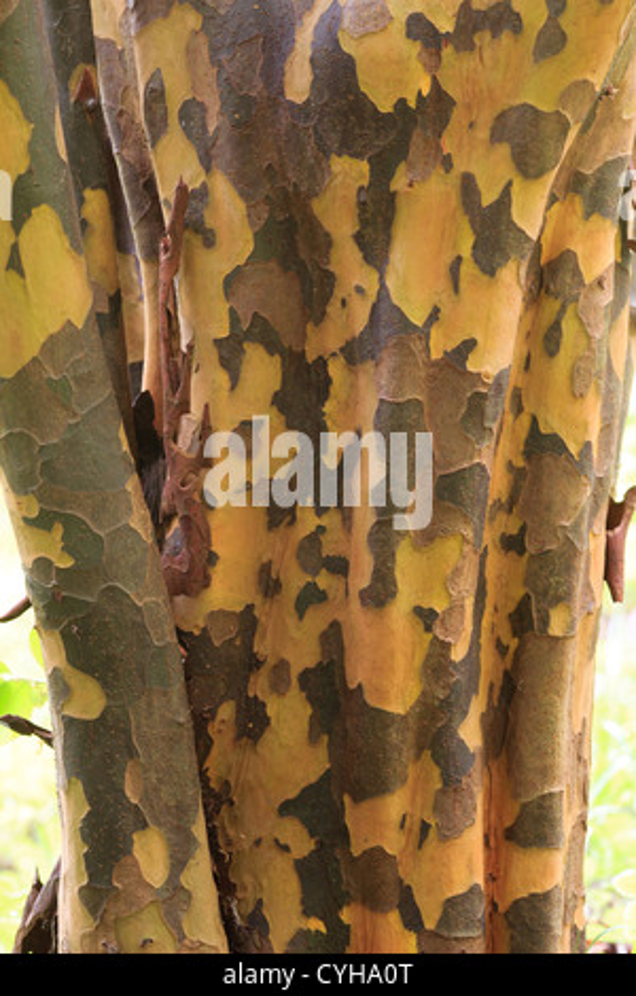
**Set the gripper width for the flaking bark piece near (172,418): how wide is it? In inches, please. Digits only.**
1.0

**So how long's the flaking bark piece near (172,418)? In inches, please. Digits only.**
8.7

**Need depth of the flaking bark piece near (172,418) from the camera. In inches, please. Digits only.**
34.7

